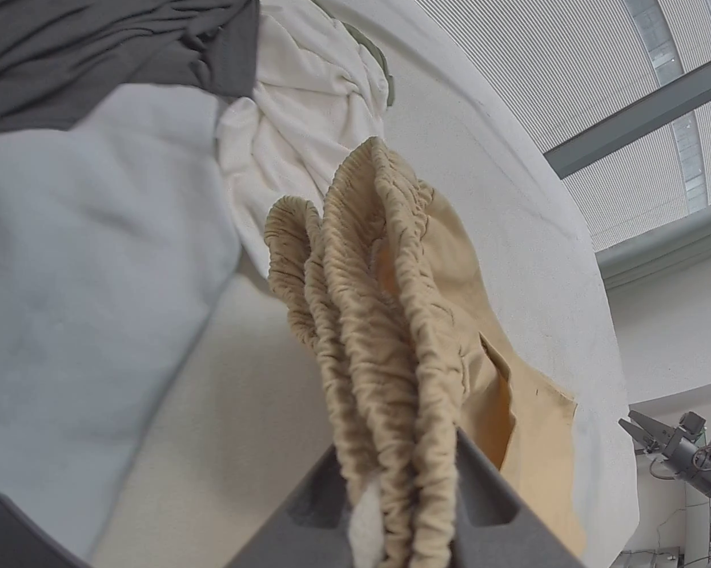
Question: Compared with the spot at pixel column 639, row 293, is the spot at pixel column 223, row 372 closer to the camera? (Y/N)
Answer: Y

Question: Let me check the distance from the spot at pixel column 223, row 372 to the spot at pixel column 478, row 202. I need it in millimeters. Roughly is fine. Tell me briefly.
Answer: It's about 372mm.

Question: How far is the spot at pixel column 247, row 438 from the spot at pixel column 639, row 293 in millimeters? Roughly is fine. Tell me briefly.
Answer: About 2295mm, straight-line.

